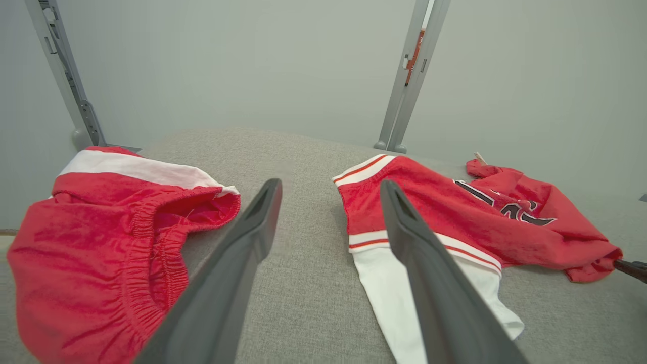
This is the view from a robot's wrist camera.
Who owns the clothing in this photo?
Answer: Can't tell from the photo
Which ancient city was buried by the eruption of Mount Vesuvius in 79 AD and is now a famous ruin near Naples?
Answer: Pompeii was buried by that eruption.
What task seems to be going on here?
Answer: Handling clothes, perhaps folding or sorting
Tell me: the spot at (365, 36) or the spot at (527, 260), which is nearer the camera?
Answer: The spot at (527, 260).
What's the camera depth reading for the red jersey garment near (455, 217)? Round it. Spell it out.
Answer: Twenty-four centimetres.
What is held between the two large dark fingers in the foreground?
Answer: Nothing appears to be held, as the two fingers are apart with a gap between them.
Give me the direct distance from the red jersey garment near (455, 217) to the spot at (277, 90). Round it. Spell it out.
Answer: Sixty-three centimetres.
